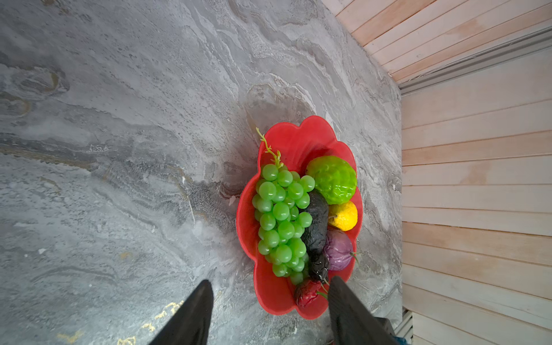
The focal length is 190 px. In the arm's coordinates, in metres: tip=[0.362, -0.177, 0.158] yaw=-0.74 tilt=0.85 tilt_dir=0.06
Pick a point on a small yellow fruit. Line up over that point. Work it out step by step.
Small yellow fruit: at (343, 213)
Where the gripper would land: (182, 241)
Error right in the picture ≈ 0.218 m
Error up in the picture ≈ 0.021 m
Picture right, in the arm's axes = (cos(yaw), sin(yaw)) = (cos(-0.74), sin(-0.74)) = (0.738, -0.674)
Picture up, in the arm's axes = (-sin(yaw), cos(yaw)) = (0.674, 0.738)
Move = error right × picture right + error up × picture up = 0.218 × (0.738, -0.674) + 0.021 × (0.674, 0.738) = (0.175, -0.131) m
Target = tip + move = (0.362, -0.177) + (0.175, -0.131) = (0.537, -0.308) m
Distance to move = √(0.175² + (-0.131)²) = 0.219 m
Lined up to begin with (within 0.02 m)? 0.219 ≥ 0.02, so no
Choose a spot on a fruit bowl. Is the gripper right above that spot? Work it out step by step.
Fruit bowl: at (307, 141)
Where the gripper would land: (182, 241)
Error right in the picture ≈ 0.166 m
Error up in the picture ≈ 0.123 m
Picture right, in the arm's axes = (cos(yaw), sin(yaw)) = (cos(-0.74), sin(-0.74)) = (0.738, -0.674)
Picture up, in the arm's axes = (-sin(yaw), cos(yaw)) = (0.674, 0.738)
Move = error right × picture right + error up × picture up = 0.166 × (0.738, -0.674) + 0.123 × (0.674, 0.738) = (0.205, -0.021) m
Target = tip + move = (0.362, -0.177) + (0.205, -0.021) = (0.567, -0.198) m
Distance to move = √(0.205² + (-0.021)²) = 0.206 m
Lined up (within 0.02 m)? 0.206 ≥ 0.02, so no
